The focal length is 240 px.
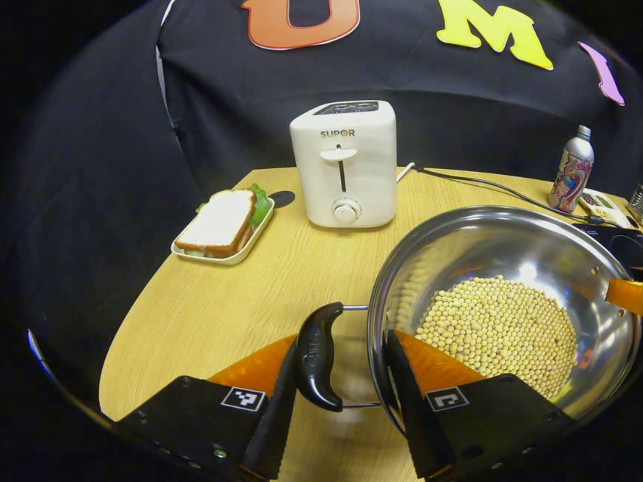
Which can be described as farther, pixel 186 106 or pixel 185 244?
pixel 186 106

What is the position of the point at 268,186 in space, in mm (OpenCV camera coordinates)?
(-100, -113, 420)

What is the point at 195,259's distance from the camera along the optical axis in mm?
278

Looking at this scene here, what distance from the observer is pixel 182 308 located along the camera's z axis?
0.755ft

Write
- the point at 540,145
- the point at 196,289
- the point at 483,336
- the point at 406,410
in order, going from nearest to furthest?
1. the point at 406,410
2. the point at 483,336
3. the point at 196,289
4. the point at 540,145

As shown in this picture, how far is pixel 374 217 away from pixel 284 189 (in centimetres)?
19.6

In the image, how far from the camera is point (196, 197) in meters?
0.604

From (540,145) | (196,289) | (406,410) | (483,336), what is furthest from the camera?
(540,145)

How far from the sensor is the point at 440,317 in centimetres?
17.4

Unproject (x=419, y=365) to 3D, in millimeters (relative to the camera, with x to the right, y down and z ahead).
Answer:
(46, 70, 92)

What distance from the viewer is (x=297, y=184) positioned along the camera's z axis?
41.0 cm

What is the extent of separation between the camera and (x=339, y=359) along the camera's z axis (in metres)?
0.171

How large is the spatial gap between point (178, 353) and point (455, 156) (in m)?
0.659

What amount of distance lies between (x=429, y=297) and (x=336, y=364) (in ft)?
0.344

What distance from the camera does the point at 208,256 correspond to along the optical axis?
0.273 m

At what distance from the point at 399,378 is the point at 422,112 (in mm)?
549

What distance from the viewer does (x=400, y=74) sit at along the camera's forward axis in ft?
1.199

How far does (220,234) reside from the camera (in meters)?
0.269

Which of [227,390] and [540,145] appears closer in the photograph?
[227,390]

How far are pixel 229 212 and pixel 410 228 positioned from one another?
0.239m

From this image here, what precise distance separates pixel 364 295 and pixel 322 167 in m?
0.154

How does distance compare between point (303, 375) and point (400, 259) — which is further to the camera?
point (400, 259)

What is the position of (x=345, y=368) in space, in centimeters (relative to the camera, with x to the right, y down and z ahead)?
(1.6, 11.7, 16.4)
